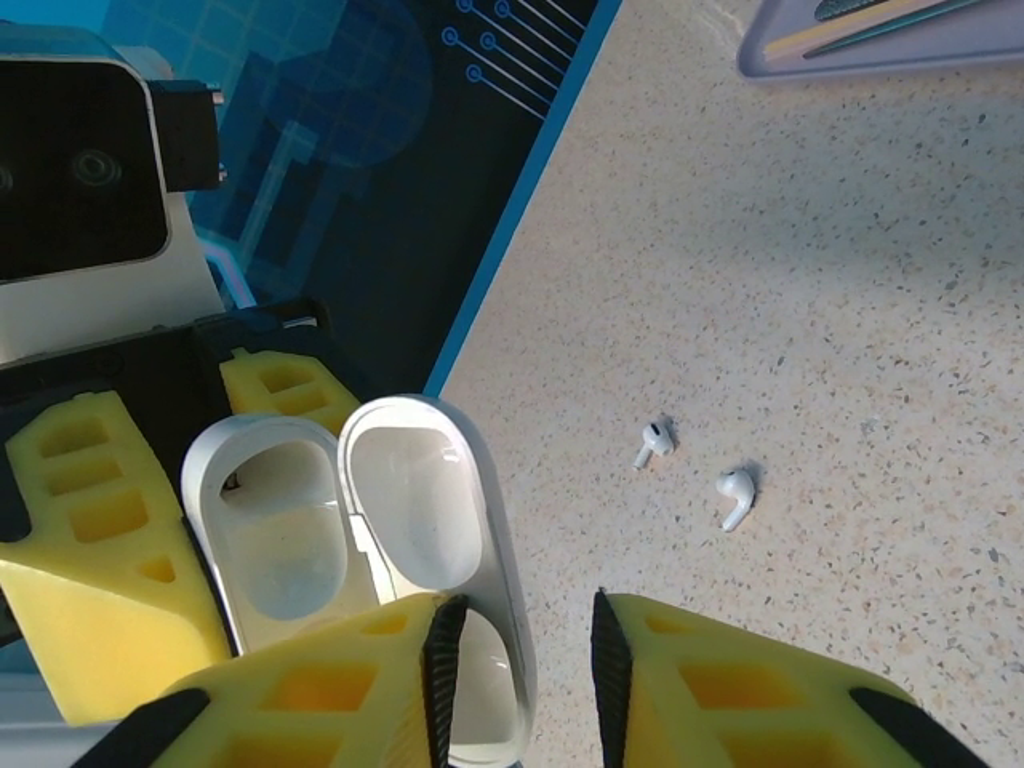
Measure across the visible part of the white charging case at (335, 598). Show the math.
Actual size: about 4.3 cm
Edges: (228, 621), (513, 561)
Apparent size = sqrt((513 - 228)^2 + (621 - 561)^2) = 291 px
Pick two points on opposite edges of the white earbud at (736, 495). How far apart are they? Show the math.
Actual size: about 2.7 cm
Edges: (733, 471), (740, 522)
Apparent size = sqrt((740 - 733)^2 + (522 - 471)^2) = 51 px
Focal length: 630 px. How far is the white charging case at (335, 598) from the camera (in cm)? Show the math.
Depth = focal length * actual size / apparent size = 630 * 4.3 / 291 = 9.3 cm
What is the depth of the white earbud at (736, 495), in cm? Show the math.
Depth = focal length * actual size / apparent size = 630 * 2.7 / 51 = 33.4 cm
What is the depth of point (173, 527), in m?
0.097
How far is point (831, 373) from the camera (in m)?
0.311
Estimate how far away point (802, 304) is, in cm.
33.8
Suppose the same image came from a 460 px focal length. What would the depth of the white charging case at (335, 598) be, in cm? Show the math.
Depth = focal length * actual size / apparent size = 460 * 4.3 / 291 = 6.8 cm
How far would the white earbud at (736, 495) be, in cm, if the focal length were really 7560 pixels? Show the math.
Depth = focal length * actual size / apparent size = 7560 * 2.7 / 51 = 400.2 cm
